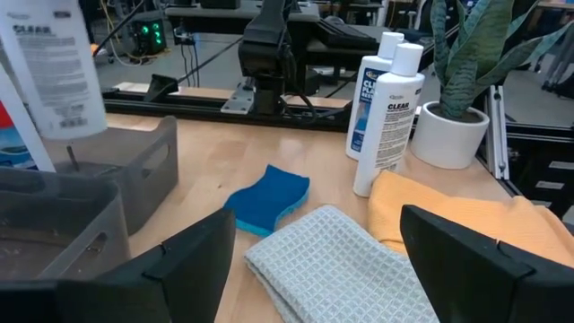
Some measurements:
Vertical direction in the photo, the white bottle near (399, 83) to the white pot near (447, 139): down.
Left/right direction to push the white bottle near (399, 83) to the blue sponge near (264, 202): left.
Given the location of the white pot near (447, 139), the move that brings the blue sponge near (264, 202) there in camera terms is 0.256 metres to the right, 0.079 metres up and 0.087 metres forward.
